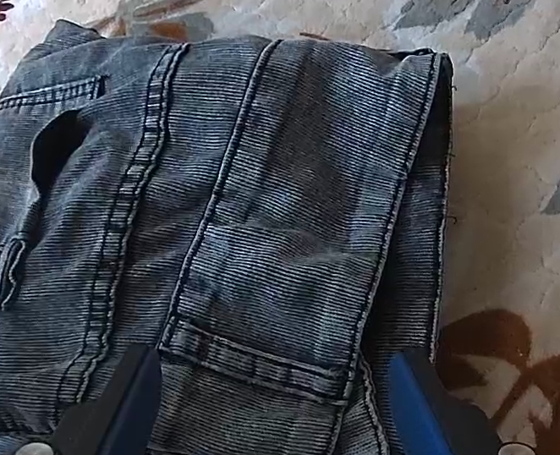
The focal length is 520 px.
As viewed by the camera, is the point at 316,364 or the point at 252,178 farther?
the point at 252,178

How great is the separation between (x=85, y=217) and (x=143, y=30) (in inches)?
8.24

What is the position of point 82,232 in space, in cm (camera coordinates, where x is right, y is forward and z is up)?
(-7.7, 19.1, -0.2)

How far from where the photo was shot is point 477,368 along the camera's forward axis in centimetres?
18.1

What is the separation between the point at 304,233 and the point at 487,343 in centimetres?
8.2

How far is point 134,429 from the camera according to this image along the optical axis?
9.4 centimetres

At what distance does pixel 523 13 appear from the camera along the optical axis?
26.2cm

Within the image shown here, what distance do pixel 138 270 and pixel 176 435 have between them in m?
0.063

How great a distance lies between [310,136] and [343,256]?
4.8 cm

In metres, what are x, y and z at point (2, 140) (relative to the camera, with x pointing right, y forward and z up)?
(-0.146, 0.243, 0.045)

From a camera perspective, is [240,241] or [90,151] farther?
[90,151]

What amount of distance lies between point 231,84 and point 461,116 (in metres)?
0.116

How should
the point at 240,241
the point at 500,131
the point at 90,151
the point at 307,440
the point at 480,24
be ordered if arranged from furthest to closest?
the point at 480,24 → the point at 500,131 → the point at 90,151 → the point at 240,241 → the point at 307,440

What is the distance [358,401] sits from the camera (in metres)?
0.167

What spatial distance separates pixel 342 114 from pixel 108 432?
149 millimetres

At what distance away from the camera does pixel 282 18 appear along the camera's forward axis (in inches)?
12.37

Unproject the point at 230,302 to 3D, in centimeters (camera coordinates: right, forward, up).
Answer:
(-1.7, 17.9, -2.6)

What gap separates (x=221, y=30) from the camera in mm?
322

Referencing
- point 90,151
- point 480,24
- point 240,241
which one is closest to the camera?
point 240,241

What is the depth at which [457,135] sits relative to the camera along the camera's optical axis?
0.234m

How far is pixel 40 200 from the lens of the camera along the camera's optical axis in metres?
0.202

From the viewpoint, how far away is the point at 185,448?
0.527ft

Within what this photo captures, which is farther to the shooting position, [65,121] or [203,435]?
[65,121]
